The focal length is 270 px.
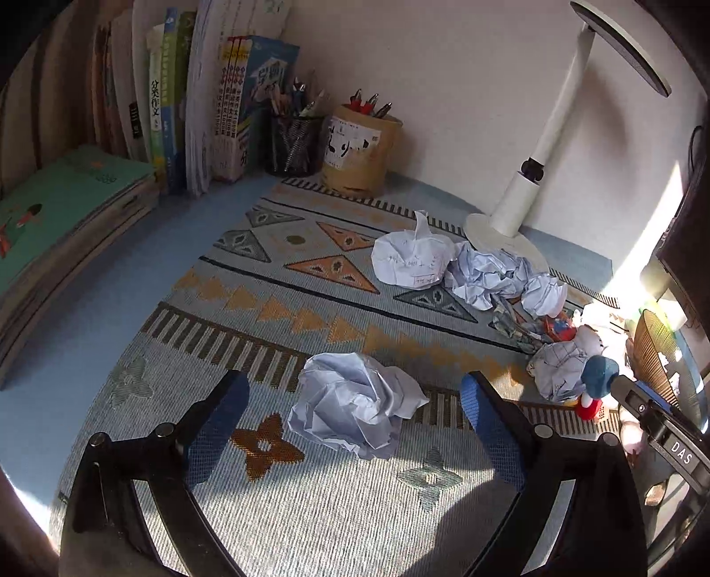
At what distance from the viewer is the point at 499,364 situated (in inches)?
8.15

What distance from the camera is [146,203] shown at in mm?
235

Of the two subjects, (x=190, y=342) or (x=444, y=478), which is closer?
(x=444, y=478)

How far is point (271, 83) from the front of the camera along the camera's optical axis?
0.943 feet

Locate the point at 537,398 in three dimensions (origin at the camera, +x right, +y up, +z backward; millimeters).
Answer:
(165, -90, -188)

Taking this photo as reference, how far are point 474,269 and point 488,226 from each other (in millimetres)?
187

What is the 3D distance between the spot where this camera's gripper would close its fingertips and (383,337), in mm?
76

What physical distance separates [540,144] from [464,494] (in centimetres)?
42.1

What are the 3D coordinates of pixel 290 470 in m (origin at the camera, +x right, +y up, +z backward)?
(-0.033, -0.093, -0.122)

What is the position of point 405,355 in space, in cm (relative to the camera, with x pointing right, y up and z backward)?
(4.0, -4.3, -19.5)

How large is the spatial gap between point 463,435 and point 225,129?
0.397m

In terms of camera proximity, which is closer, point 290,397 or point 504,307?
point 290,397

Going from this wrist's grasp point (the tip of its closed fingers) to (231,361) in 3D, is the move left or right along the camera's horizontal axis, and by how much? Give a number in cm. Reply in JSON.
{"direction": "left", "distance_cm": 7.6}

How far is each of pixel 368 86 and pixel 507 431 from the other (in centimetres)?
45.2

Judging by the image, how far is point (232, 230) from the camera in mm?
253

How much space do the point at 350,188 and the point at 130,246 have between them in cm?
28.3

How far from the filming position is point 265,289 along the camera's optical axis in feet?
0.685

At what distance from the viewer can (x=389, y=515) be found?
11.3 centimetres

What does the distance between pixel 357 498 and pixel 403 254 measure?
18.1cm

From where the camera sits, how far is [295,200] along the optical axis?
32.2cm

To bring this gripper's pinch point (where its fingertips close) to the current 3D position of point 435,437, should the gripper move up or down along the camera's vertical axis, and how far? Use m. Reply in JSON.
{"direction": "down", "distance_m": 0.055}

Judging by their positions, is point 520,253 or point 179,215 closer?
point 179,215

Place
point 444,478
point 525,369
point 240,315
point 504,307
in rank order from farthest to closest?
point 504,307 → point 525,369 → point 240,315 → point 444,478

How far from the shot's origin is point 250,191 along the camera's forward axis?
0.317 m

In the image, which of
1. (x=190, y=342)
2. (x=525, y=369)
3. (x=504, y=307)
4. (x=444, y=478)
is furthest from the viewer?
(x=504, y=307)

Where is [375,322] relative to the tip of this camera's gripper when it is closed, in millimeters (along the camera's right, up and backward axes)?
(19, 15, -81)

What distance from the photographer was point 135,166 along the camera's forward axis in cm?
21.0
